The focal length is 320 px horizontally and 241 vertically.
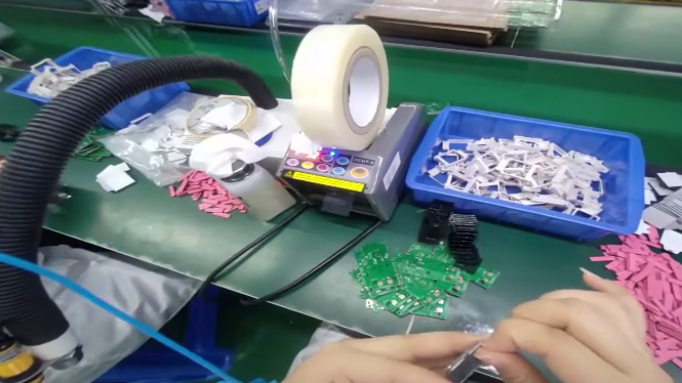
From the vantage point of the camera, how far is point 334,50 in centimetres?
22.4

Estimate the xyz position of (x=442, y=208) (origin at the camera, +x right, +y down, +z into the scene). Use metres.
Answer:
(0.126, 0.028, 0.381)

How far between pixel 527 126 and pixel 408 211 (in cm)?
22.2

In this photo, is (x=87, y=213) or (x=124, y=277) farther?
(x=124, y=277)

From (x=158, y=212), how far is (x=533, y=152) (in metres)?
0.54

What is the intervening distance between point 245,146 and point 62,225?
0.37 metres

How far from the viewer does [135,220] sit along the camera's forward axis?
1.637 ft

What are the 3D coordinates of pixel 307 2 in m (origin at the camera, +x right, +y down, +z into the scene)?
(-0.083, -0.655, 0.823)

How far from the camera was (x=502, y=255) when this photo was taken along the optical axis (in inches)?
15.20

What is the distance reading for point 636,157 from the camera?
33.1 centimetres

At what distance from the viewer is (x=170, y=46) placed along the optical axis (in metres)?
1.16

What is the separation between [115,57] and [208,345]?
981 mm

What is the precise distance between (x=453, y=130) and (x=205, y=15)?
77.5 centimetres

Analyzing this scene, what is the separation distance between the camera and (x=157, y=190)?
527mm

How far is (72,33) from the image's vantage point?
1.97 m

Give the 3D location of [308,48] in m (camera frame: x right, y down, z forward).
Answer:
(-0.022, -0.137, 0.230)

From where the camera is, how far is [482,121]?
1.410 ft

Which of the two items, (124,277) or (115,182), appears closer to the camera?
(115,182)

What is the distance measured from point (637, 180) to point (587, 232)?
9.4 cm

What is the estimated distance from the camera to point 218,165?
0.34 metres
